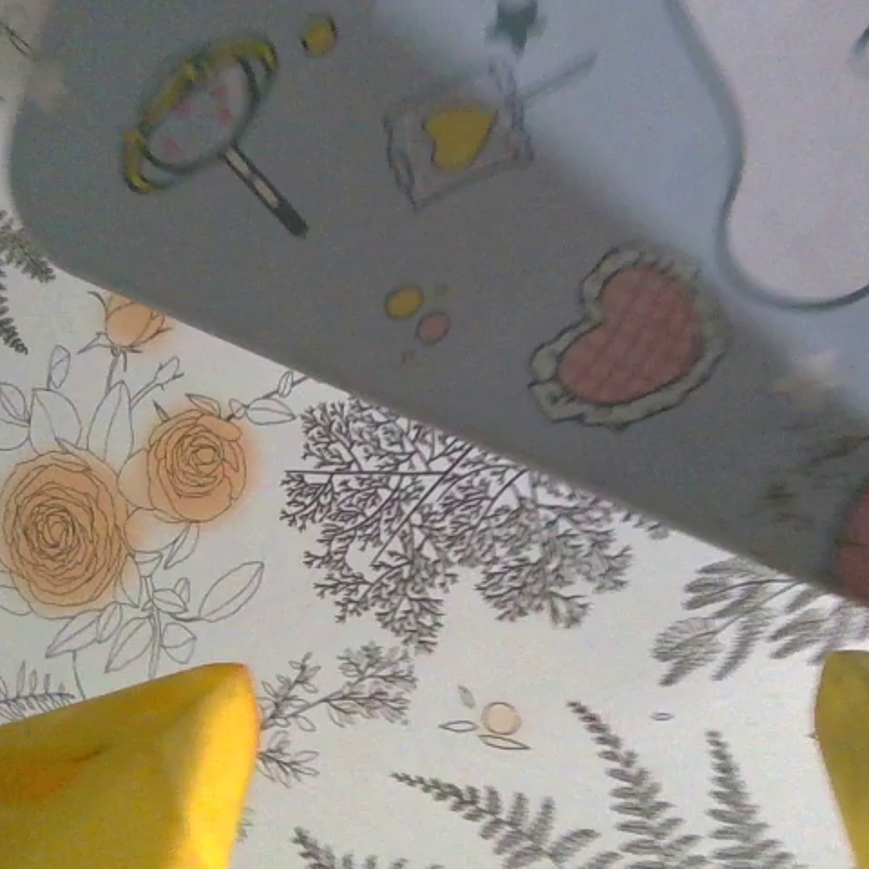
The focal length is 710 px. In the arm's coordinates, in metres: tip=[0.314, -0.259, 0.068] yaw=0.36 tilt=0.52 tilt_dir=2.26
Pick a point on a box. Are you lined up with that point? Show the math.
Box: pixel (534, 236)
Where the gripper would land: (580, 611)
Error right in the image ≈ 0.005 m (as if seen from straight overhead; perspective puts the point's pixel left of the landing spot)
Error up in the image ≈ 0.053 m
Image right, in the arm's axes = (cos(yaw), sin(yaw)) = (cos(0.36), sin(0.36)) = (0.936, 0.352)
Image up, in the arm's axes = (-sin(yaw), cos(yaw)) = (-0.352, 0.936)
Move = error right * image right + error up * image up = 0.005 * (0.936, 0.352) + 0.053 * (-0.352, 0.936) = (-0.014, 0.051) m
Goal = tip + move = (0.314, -0.259) + (-0.014, 0.051) = (0.300, -0.208) m
Length of the move = sqrt((-0.014)^2 + 0.051^2) = 0.053 m
Lined up (within 0.02 m)? 0.053 >= 0.02, so no
